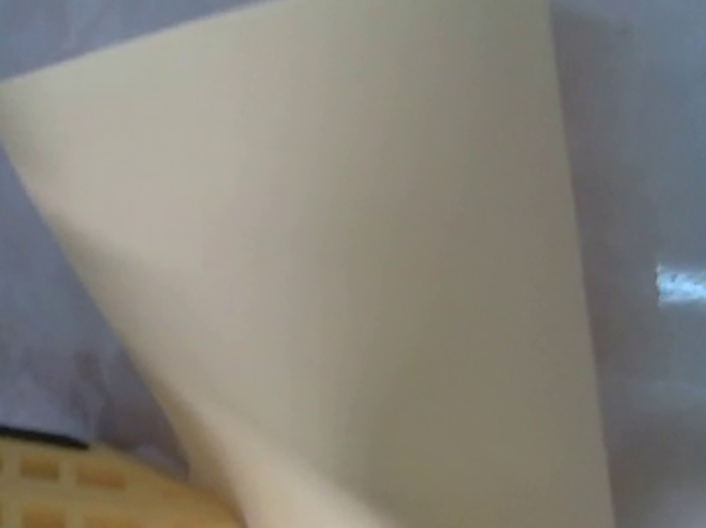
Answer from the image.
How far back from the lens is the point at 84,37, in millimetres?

The camera is 173 mm from the point at 84,37.

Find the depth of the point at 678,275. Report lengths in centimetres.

The camera is 11.5 cm from the point at 678,275.

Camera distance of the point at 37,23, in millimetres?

It's 181 mm away.

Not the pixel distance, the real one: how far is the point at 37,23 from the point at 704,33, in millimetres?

Straight line: 139 mm.

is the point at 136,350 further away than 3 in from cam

Yes

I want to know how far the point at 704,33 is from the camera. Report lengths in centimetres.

The point at 704,33 sits about 11.3 cm away.

